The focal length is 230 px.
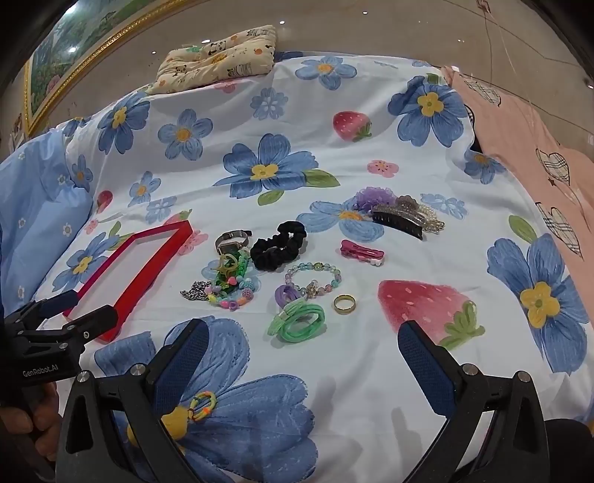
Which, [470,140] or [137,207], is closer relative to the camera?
[470,140]

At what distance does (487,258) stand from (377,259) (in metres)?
0.18

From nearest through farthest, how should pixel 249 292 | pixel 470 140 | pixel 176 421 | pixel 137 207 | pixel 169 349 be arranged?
1. pixel 169 349
2. pixel 176 421
3. pixel 249 292
4. pixel 470 140
5. pixel 137 207

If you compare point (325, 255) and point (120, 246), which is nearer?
point (325, 255)

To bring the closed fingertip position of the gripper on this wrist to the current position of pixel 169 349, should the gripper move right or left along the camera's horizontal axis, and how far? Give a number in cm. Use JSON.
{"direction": "left", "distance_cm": 5.5}

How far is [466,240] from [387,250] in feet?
0.49

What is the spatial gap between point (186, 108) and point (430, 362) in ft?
2.59

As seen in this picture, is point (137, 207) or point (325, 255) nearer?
point (325, 255)

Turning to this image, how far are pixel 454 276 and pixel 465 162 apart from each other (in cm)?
37.6

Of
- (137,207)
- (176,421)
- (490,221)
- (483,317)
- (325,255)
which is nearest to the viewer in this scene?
(176,421)

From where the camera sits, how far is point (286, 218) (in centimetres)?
40.3

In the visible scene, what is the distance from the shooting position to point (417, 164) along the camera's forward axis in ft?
1.70

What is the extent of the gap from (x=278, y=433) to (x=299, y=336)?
0.10 metres

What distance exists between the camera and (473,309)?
190 mm

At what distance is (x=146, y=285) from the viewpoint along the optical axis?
0.30 metres

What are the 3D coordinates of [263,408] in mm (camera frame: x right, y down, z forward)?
(-29, 117, 145)

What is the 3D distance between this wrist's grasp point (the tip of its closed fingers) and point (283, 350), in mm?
89

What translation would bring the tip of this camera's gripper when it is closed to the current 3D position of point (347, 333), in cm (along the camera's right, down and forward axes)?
(4.2, 3.7, 7.4)

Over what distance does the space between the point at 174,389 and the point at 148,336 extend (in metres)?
0.18

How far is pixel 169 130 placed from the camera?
549 mm

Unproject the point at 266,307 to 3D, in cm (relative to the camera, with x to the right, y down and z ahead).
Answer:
(-3.9, 5.8, 25.1)

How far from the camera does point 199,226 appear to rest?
44.1cm

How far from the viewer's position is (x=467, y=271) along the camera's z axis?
0.780 ft

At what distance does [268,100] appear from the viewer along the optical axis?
22.13 inches

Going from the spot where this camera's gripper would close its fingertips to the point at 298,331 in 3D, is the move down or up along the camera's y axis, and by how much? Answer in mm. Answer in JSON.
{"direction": "down", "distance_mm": 36}

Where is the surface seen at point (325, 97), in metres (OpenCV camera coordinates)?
(0.069, -0.462, 0.553)

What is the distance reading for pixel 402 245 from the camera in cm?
29.3
